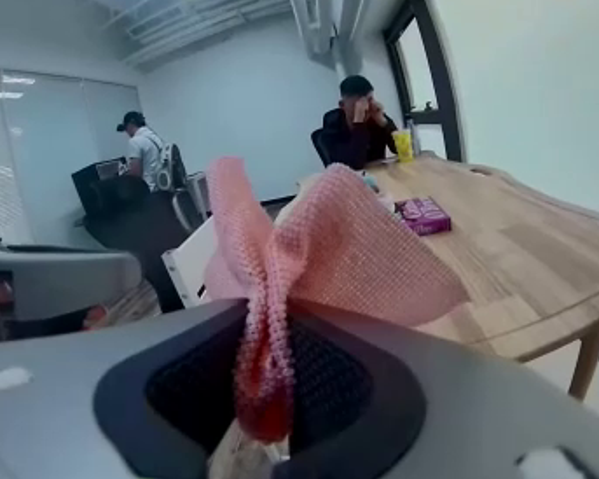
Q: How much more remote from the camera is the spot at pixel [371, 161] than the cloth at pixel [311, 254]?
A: about 1.4 meters
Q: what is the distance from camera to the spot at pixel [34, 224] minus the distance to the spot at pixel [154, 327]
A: about 1.7 meters
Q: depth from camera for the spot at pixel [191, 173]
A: about 3.8 meters
